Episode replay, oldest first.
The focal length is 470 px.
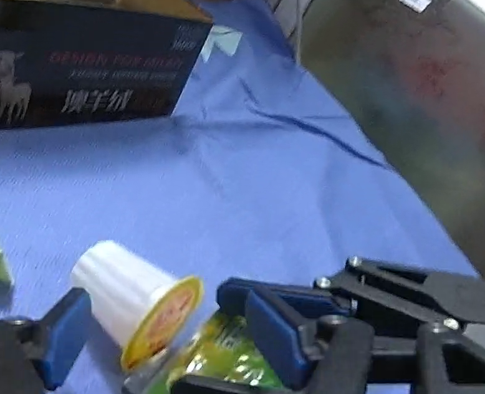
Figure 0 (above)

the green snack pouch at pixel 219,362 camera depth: 18 centimetres.
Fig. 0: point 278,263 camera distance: 28 centimetres.
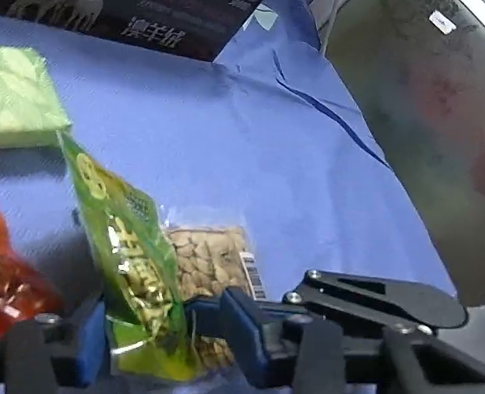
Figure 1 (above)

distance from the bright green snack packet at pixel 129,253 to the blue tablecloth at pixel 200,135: 16 centimetres.
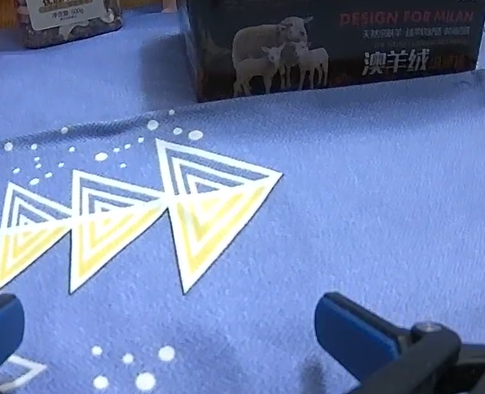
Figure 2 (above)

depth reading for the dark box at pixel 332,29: 25 centimetres.
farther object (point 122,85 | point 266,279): Point 122,85.
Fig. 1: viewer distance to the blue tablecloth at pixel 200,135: 30 centimetres.
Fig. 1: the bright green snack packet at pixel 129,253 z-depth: 15 centimetres.
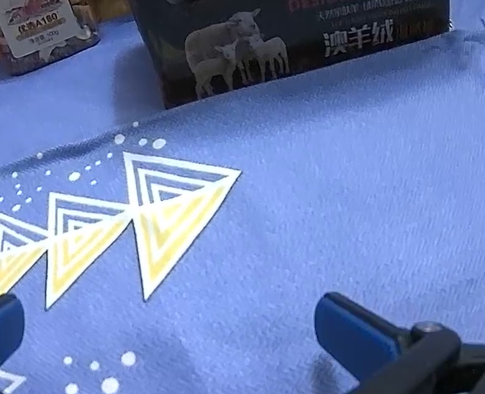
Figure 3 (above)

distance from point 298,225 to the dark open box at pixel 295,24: 12 centimetres.
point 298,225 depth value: 20 centimetres.
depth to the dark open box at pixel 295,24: 26 centimetres.
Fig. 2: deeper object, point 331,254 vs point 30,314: Point 331,254.
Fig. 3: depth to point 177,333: 17 centimetres.
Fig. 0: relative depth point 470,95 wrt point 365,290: 33 centimetres.
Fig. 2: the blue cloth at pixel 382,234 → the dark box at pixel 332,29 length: 12 centimetres.
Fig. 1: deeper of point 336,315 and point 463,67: Point 463,67.
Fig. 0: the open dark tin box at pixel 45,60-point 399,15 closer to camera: The open dark tin box at pixel 45,60.
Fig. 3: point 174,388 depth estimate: 16 centimetres.
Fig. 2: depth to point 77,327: 16 centimetres.
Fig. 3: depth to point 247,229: 20 centimetres.
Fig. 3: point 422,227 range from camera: 19 centimetres.
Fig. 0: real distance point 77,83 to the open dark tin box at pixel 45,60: 3 centimetres.
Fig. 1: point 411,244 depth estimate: 46 centimetres.
